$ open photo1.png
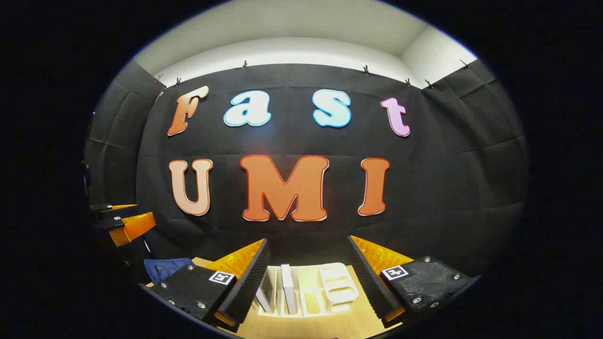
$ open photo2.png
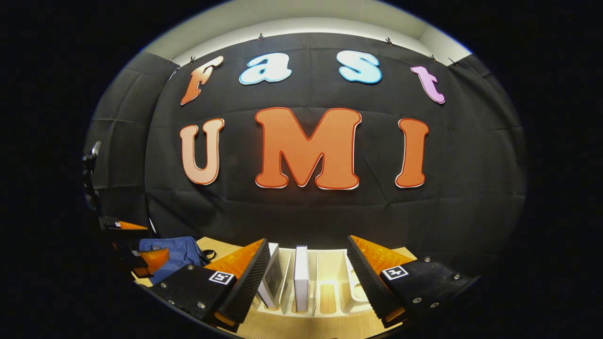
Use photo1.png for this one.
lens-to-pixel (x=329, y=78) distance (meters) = 0.72
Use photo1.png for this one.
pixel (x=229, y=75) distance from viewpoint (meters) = 0.67
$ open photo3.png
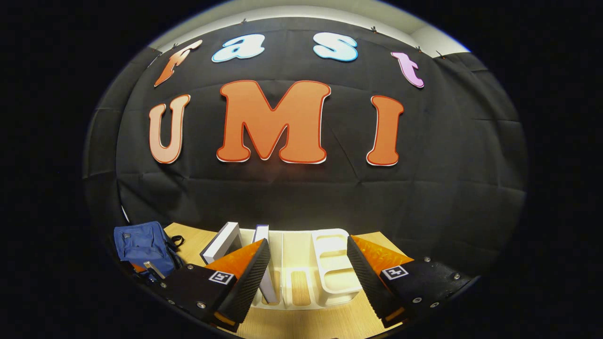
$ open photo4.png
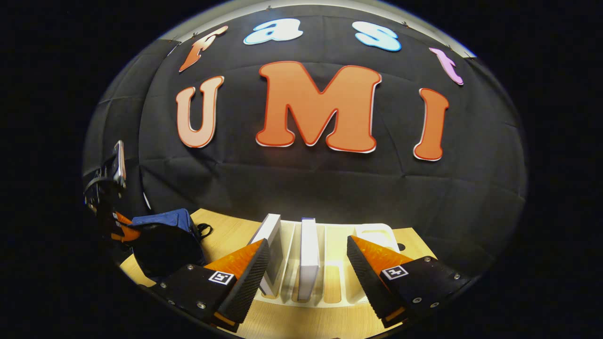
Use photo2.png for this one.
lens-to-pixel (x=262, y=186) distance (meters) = 0.51
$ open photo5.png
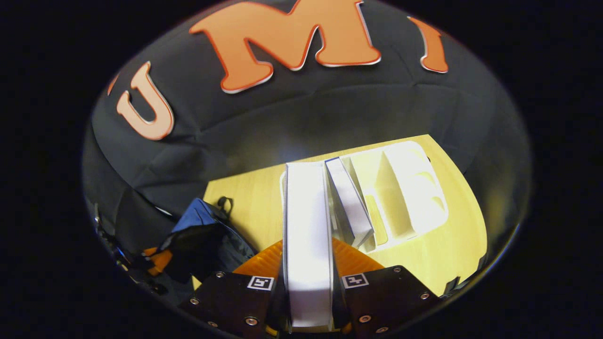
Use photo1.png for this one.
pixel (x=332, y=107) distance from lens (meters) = 0.67
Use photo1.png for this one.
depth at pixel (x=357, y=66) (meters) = 0.81
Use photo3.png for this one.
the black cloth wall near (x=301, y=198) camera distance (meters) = 0.52
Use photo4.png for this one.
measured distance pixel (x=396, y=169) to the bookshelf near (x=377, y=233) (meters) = 0.24
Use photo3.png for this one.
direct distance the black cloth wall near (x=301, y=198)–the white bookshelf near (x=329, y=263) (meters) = 0.28
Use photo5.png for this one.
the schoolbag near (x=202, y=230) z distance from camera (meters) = 0.31
